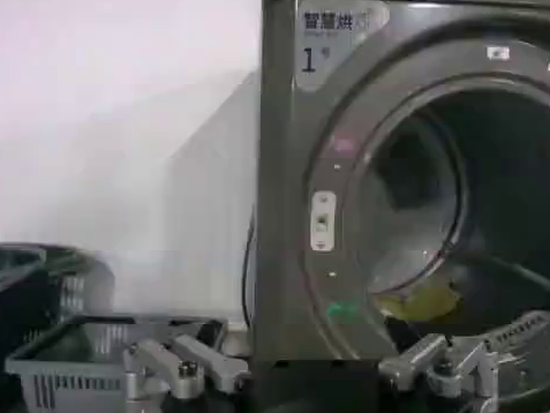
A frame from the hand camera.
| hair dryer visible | No |
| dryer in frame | Yes |
